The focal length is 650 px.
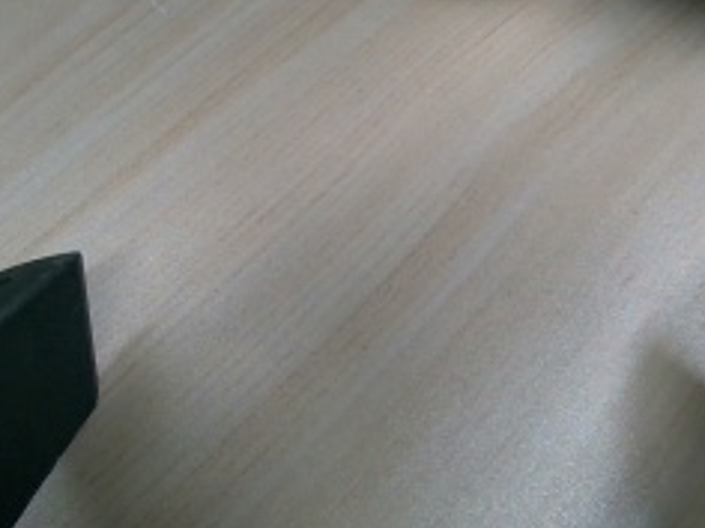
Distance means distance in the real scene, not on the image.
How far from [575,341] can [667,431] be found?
0.059 feet

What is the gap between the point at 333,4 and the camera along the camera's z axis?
0.429 feet

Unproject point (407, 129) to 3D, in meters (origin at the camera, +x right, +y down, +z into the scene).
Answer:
(0.010, -0.025, 0.118)

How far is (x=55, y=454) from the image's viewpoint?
0.077 metres

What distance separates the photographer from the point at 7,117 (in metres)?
0.119

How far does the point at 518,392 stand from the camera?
0.099 m

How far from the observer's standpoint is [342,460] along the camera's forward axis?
95 mm

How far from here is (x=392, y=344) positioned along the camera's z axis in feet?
0.335

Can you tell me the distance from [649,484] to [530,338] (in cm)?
2.6

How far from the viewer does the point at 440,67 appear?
0.408 feet

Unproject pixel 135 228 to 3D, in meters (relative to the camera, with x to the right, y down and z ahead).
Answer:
(-0.037, -0.006, 0.110)

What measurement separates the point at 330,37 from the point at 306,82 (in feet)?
0.040

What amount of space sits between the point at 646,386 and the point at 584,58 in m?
0.064

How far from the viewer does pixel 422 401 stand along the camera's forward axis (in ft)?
0.323

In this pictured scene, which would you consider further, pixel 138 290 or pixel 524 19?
pixel 524 19

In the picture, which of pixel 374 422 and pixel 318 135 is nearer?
pixel 374 422

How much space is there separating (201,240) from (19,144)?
40mm

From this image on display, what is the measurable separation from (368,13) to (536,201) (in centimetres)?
5.2

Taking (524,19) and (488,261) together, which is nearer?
(488,261)

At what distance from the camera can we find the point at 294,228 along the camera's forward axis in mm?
110

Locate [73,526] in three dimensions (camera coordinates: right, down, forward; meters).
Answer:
(-0.039, 0.037, 0.091)
